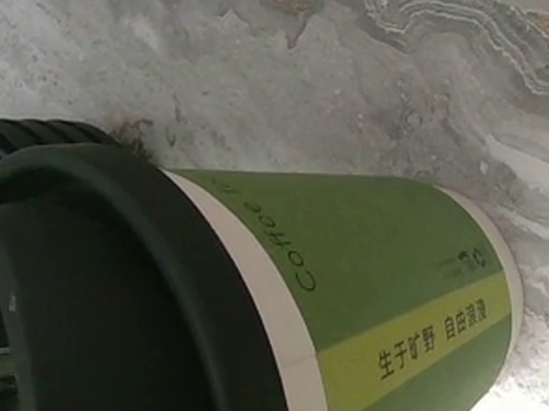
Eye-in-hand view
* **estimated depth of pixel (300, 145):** 22.5 centimetres
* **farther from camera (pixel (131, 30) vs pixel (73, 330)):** pixel (131, 30)
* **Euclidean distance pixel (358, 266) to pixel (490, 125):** 8.4 centimetres
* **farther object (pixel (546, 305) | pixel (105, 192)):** pixel (546, 305)
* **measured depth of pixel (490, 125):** 18.2 centimetres
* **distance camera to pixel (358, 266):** 11.5 centimetres
